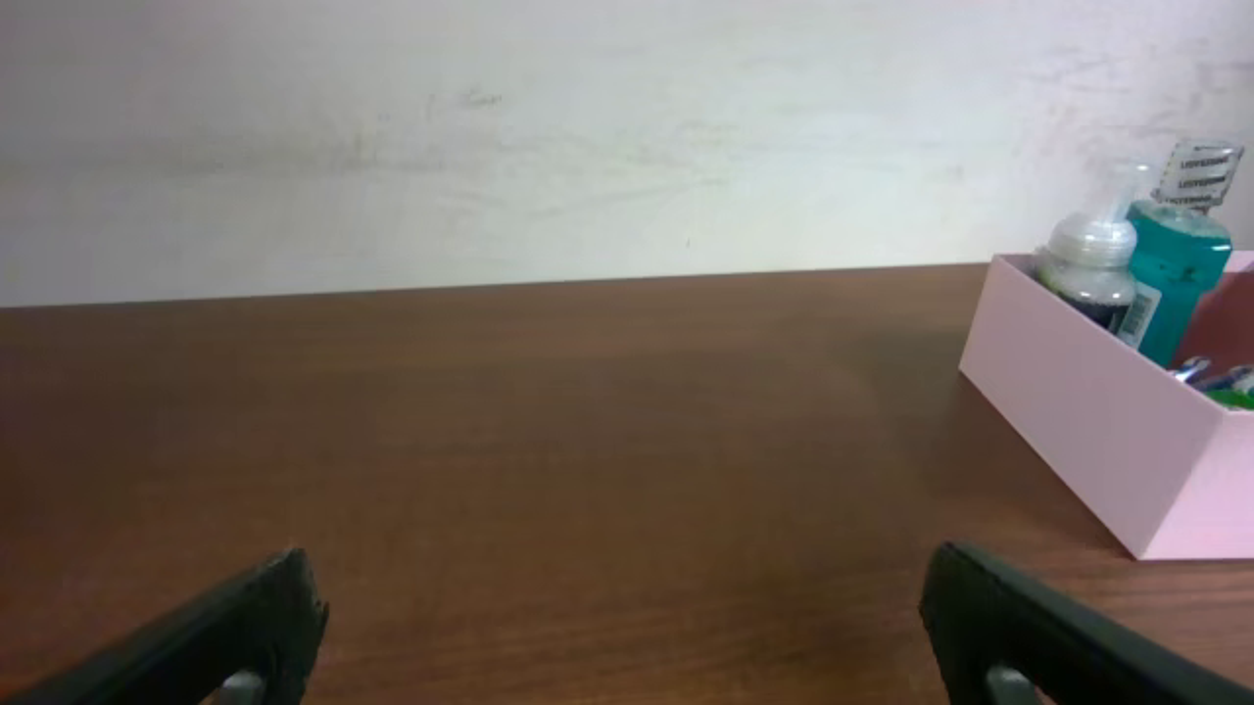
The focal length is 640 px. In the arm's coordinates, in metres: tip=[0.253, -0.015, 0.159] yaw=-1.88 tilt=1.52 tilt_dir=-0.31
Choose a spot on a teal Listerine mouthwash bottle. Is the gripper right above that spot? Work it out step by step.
Teal Listerine mouthwash bottle: pixel (1182, 253)
Spot straight below the gripper: below the image
Error right in the image ≈ 0.315 m
Error up in the image ≈ 0.276 m
Image right, in the arm's axes = (cos(yaw), sin(yaw)) = (cos(-1.88), sin(-1.88)) = (-0.304, -0.953)
Image up, in the arm's axes = (-sin(yaw), cos(yaw)) = (0.953, -0.304)
Move = error right × image right + error up × image up = 0.315 × (-0.304, -0.953) + 0.276 × (0.953, -0.304) = (0.167, -0.384) m
New position = tip + move = (0.253, -0.015) + (0.167, -0.384) = (0.420, -0.399) m
Length of the move = √(0.167² + (-0.384)²) = 0.419 m
Lined up (within 0.02 m)? 0.419 ≥ 0.02, so no
